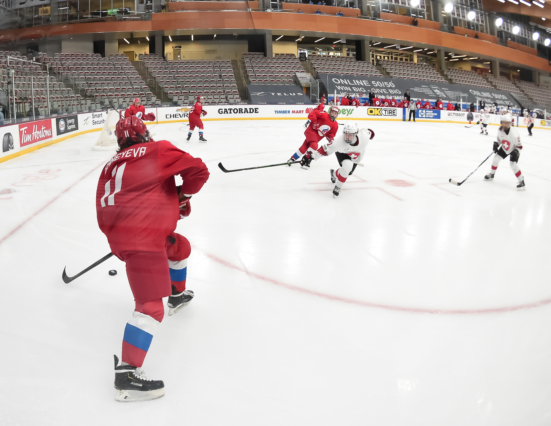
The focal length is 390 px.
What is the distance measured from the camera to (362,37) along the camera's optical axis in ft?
98.8

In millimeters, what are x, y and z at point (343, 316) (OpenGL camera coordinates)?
(514, -790, -2996)

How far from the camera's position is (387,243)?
4594 mm

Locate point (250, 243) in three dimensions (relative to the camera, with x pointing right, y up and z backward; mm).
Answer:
(-283, -350, -4477)

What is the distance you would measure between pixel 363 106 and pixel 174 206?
2144 cm

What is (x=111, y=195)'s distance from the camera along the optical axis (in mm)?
2145

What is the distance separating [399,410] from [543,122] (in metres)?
28.4

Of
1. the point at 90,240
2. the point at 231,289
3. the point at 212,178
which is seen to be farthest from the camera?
the point at 212,178

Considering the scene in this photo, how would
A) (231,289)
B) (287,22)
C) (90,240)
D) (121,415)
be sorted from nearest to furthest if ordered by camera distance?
(121,415) → (231,289) → (90,240) → (287,22)

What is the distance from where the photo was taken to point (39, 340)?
8.77 feet

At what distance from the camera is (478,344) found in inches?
104

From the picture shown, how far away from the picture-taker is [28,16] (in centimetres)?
506

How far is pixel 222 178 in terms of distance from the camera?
7.73m

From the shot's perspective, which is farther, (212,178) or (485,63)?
(485,63)

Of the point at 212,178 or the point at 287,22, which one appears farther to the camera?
the point at 287,22

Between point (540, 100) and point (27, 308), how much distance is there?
44683mm

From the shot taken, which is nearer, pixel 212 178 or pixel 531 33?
pixel 212 178

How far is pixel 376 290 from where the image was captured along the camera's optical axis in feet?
11.3

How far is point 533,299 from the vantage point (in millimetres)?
3281

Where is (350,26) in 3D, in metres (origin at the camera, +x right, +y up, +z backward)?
(5.50, 13.75, -29.00)

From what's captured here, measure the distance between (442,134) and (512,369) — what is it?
1550 cm

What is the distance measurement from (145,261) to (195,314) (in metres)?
1.01

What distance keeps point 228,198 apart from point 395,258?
304 cm
